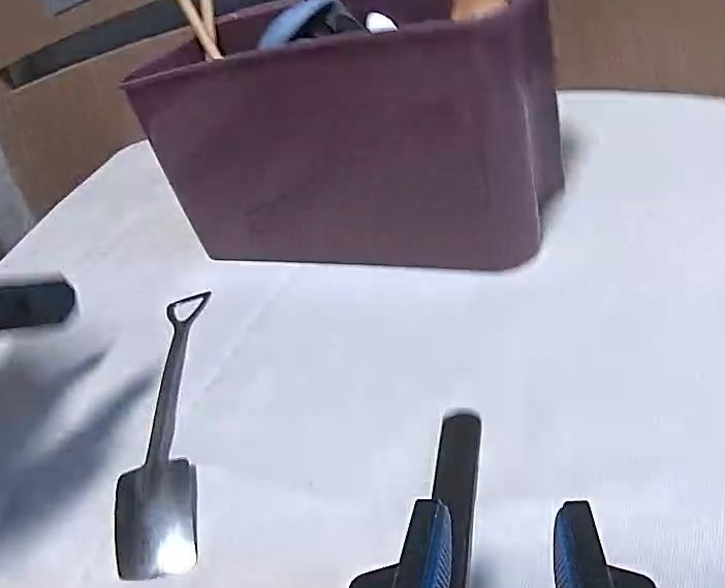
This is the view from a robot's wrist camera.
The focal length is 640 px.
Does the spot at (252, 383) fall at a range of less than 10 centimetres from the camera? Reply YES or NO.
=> NO
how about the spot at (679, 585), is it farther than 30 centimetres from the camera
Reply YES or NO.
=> NO
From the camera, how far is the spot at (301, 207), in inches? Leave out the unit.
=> 10.8
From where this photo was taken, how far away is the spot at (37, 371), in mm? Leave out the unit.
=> 304
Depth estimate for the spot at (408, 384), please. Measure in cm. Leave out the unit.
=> 21.7
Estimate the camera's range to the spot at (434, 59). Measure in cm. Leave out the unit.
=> 19.9
